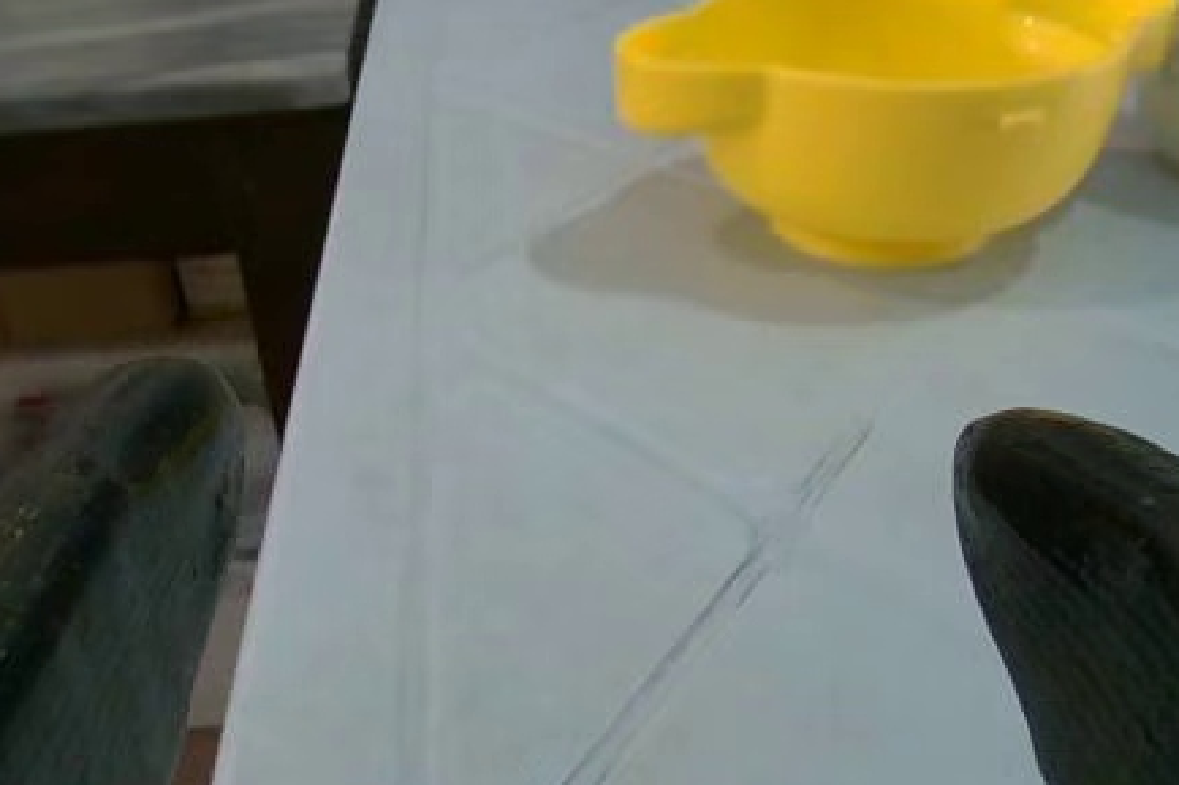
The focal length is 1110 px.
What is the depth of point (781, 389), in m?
0.238
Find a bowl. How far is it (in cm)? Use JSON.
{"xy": [903, 112], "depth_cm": 24.5}
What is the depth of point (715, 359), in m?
0.249
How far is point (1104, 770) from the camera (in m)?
0.078
